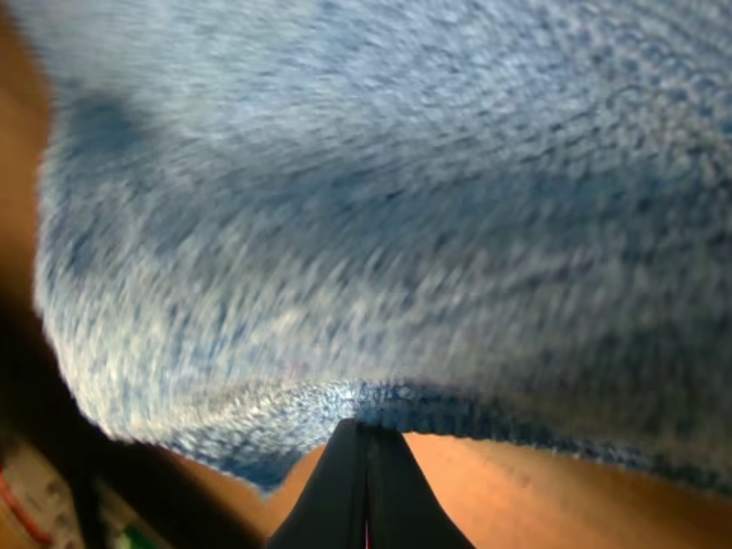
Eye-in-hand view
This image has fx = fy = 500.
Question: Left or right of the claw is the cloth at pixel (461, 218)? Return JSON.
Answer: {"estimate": "right"}

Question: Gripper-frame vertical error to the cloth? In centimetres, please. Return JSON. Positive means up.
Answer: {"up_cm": 4.6}

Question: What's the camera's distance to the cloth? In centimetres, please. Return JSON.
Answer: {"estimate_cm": 7.9}

